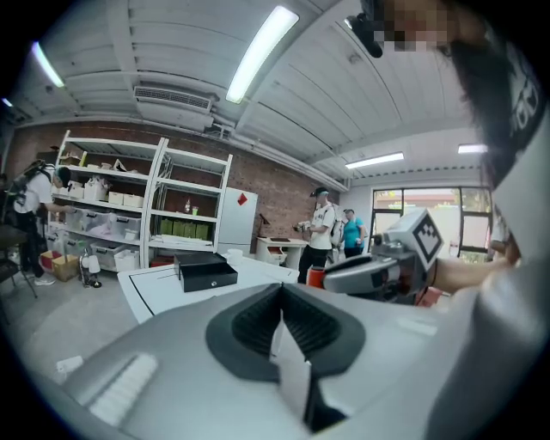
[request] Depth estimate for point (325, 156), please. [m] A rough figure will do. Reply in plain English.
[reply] Close to 2.8 m.
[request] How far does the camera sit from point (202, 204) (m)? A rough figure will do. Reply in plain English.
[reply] Looks like 2.2 m.
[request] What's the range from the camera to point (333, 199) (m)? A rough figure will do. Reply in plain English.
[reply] Somewhere near 4.3 m.
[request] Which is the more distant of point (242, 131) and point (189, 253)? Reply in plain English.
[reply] Point (242, 131) is more distant.
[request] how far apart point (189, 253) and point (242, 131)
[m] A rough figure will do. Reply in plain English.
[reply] roughly 2.7 m
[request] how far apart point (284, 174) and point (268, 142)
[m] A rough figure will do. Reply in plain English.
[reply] Roughly 0.9 m in a straight line.
